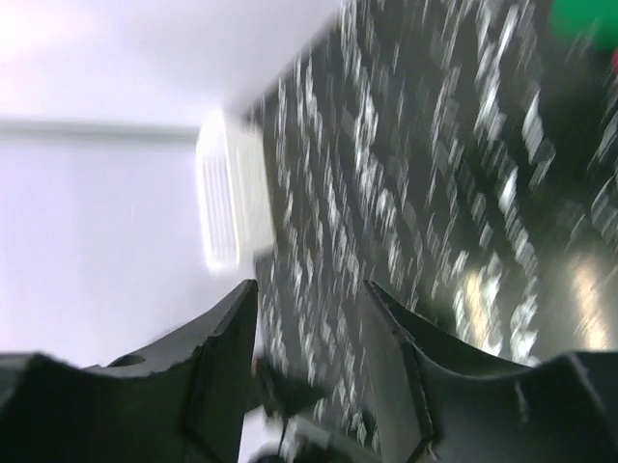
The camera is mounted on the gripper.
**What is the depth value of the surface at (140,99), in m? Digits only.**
0.796

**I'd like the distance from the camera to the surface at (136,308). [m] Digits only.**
0.897

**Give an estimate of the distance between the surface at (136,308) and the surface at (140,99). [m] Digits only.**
0.476

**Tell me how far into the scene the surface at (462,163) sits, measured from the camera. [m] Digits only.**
0.434

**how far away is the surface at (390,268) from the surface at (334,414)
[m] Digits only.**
0.345

